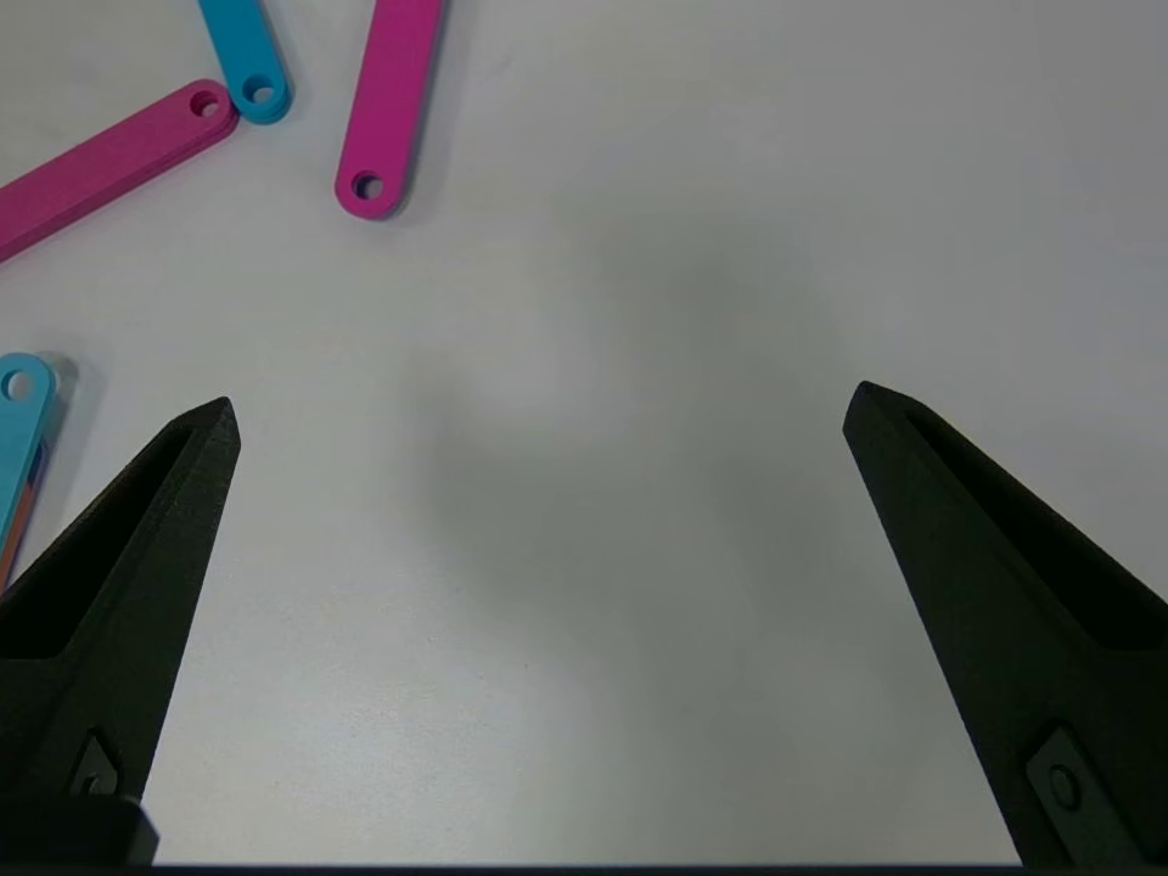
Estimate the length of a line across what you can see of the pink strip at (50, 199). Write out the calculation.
Real span ~ 2.1 cm
Edges: (34, 170), (65, 225)
Apparent span = sqrt((65 - 34)**2 + (225 - 170)**2) = 63 px
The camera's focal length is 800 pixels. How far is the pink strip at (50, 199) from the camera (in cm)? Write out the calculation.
Depth = focal length * real span / apparent span = 800 * 2.1 / 63 = 26.7 cm
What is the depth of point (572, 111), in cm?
25.1
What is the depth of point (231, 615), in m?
0.232
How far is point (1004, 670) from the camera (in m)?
0.087
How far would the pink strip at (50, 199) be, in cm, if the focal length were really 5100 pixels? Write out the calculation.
Depth = focal length * real span / apparent span = 5100 * 2.1 / 63 = 170.0 cm
